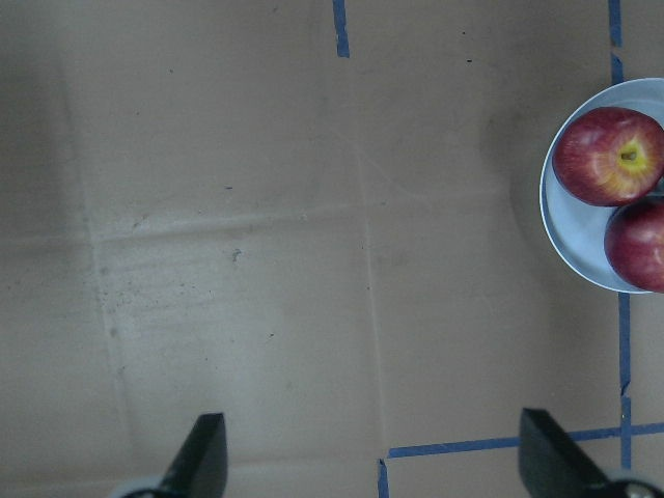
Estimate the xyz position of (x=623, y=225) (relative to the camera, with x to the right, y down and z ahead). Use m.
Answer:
(0.240, -0.021, 0.399)

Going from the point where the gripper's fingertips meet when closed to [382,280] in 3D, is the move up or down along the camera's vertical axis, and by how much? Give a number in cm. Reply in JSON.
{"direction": "up", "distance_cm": 3.0}

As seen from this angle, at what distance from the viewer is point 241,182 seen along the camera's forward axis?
0.435 metres

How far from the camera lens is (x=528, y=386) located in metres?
0.459

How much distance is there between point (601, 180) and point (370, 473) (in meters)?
0.337

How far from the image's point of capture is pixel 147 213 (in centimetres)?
43.9

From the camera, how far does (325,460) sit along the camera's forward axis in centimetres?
47.0

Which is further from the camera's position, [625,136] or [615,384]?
[615,384]

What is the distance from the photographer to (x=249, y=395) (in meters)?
0.462

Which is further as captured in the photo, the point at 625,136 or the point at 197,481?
the point at 625,136

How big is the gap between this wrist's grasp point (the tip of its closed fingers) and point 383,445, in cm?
33.7

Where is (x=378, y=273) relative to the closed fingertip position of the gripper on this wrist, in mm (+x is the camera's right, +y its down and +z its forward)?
(29, -37, 284)

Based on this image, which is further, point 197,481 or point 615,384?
point 615,384

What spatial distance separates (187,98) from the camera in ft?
1.394

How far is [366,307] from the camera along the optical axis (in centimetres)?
44.9

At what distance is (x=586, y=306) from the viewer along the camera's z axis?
447mm

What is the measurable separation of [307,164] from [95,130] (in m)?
0.191

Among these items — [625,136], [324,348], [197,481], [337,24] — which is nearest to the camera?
[197,481]

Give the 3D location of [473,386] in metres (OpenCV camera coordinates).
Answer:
(0.134, 0.129, 0.459)

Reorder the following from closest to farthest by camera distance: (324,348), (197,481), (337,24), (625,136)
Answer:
(197,481), (625,136), (337,24), (324,348)

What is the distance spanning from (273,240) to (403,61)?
19.5 centimetres

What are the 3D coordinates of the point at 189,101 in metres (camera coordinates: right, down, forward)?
(-0.127, -0.132, 0.425)

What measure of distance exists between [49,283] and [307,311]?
0.243 metres

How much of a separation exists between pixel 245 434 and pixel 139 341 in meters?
0.135

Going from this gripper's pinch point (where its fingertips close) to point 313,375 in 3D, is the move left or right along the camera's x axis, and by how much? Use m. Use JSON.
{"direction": "left", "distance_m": 0.031}

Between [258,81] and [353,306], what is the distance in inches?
8.63

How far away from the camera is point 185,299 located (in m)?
0.449
